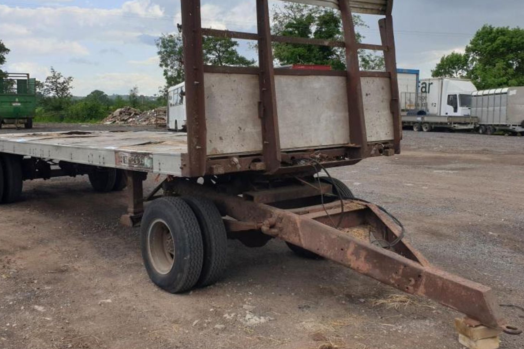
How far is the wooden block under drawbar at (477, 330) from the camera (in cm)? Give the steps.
Opposite edges: (455, 318), (498, 336)
True size ≈ 28.9 cm
Size in the image = √((498 − 455)² + (336 − 318)²) = 47 px
Focal length ≈ 500 px
Distance = focal length × true size ÷ size in the image = 500 × 28.9 ÷ 47 = 307.4 cm
